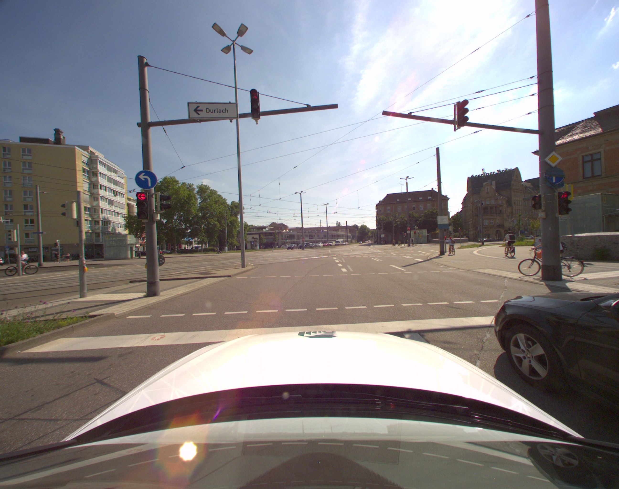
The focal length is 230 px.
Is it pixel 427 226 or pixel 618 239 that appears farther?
pixel 427 226

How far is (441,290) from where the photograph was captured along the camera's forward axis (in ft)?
23.7

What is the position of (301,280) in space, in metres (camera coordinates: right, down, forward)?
(-0.52, 1.56, 9.90)

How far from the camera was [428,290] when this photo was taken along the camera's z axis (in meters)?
7.22

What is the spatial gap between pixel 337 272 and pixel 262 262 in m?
9.66

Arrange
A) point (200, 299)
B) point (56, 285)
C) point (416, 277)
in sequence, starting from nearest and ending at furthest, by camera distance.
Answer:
point (200, 299)
point (416, 277)
point (56, 285)

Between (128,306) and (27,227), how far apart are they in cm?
6455

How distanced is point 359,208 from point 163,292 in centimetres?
2457

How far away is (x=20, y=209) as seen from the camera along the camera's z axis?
44539 millimetres

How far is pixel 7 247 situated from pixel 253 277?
55.8 metres

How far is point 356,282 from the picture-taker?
891 cm

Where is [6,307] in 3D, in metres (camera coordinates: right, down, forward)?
(-9.19, 1.88, 6.92)

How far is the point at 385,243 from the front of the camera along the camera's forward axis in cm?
7368

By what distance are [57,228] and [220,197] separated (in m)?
39.7

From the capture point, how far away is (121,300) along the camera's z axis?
6.82 metres

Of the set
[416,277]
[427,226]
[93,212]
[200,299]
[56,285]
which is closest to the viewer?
[200,299]

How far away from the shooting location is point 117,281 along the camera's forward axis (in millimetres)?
11457

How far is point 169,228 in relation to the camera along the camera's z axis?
57.7m

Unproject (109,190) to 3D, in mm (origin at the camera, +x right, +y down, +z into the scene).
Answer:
(-49290, -12568, 55731)

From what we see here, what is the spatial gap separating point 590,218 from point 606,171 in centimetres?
1031

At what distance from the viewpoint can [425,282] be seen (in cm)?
862

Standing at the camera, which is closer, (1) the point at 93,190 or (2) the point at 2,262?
(2) the point at 2,262

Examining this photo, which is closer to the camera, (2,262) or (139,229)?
(2,262)
